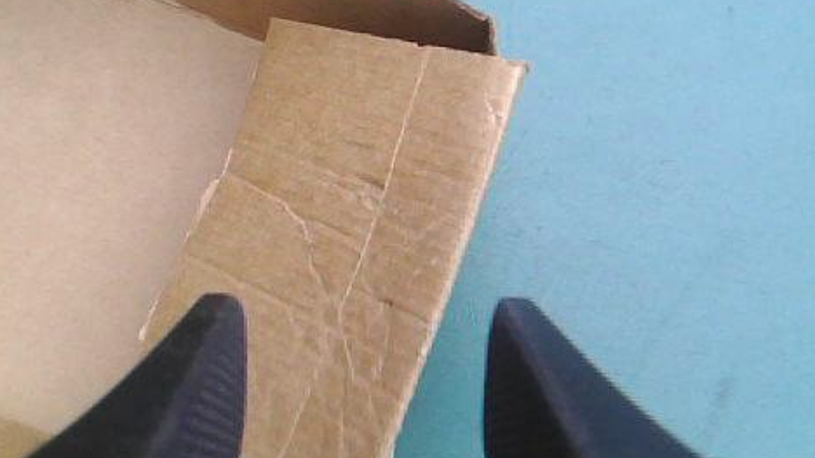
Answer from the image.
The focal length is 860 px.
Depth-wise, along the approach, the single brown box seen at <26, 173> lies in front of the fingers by 20.7 centimeters.
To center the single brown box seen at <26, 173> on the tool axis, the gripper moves 13.0 centimeters left and 6.1 centimeters down.
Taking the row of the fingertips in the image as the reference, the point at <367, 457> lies below it.
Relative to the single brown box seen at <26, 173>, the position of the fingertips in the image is lower.
